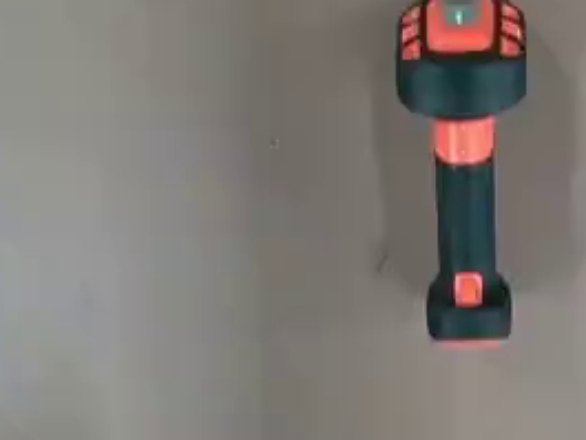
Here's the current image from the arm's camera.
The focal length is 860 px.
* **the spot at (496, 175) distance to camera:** 50.8 centimeters
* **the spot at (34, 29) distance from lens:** 54.9 centimeters
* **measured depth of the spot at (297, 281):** 54.4 centimeters
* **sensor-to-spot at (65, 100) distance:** 55.3 centimeters
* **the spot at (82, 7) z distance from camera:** 54.1 centimeters
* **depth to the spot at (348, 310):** 54.1 centimeters
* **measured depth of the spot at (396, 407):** 54.6 centimeters
